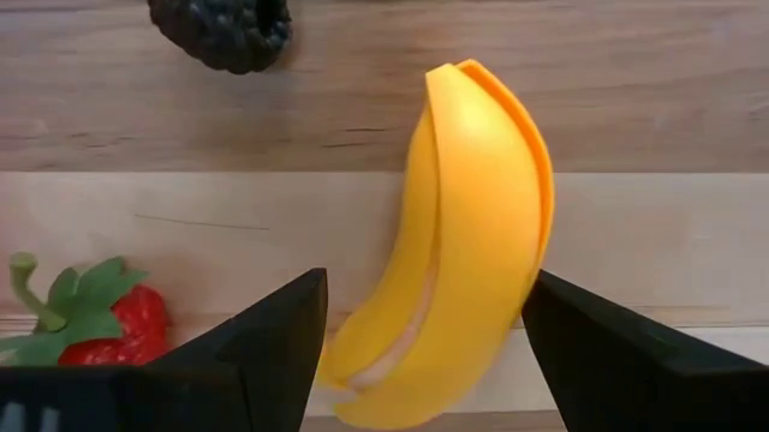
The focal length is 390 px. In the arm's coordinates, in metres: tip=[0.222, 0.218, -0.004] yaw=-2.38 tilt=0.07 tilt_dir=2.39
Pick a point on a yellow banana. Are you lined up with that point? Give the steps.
Yellow banana: pixel (451, 240)
Where the gripper would land: (430, 283)
Offset right in the image ≈ 0.002 m
Offset up in the image ≈ 0.023 m
Image right, in the arm's axes = (cos(yaw), sin(yaw)) = (cos(-2.38), sin(-2.38)) = (-0.724, -0.690)
Image up, in the arm's axes = (-sin(yaw), cos(yaw)) = (0.690, -0.724)
Move = offset right × image right + offset up × image up = 0.002 × (-0.724, -0.690) + 0.023 × (0.690, -0.724) = (0.014, -0.018) m
New position = tip + move = (0.222, 0.218) + (0.014, -0.018) = (0.236, 0.200) m
Distance to move = √(0.014² + (-0.018)²) = 0.023 m
Lined up (within 0.02 m)? 0.023 ≥ 0.02, so no
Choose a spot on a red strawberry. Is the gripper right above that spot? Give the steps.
Red strawberry: pixel (103, 324)
Where the gripper would land: (430, 283)
Offset right in the image ≈ -0.077 m
Offset up in the image ≈ 0.002 m
Image right, in the arm's axes = (cos(yaw), sin(yaw)) = (cos(-2.38), sin(-2.38)) = (-0.724, -0.690)
Image up, in the arm's axes = (-sin(yaw), cos(yaw)) = (0.690, -0.724)
Move = offset right × image right + offset up × image up = -0.077 × (-0.724, -0.690) + 0.002 × (0.690, -0.724) = (0.057, 0.052) m
New position = tip + move = (0.222, 0.218) + (0.057, 0.052) = (0.279, 0.270) m
Distance to move = √(0.057² + 0.052²) = 0.077 m
Lined up (within 0.02 m)? 0.077 ≥ 0.02, so no
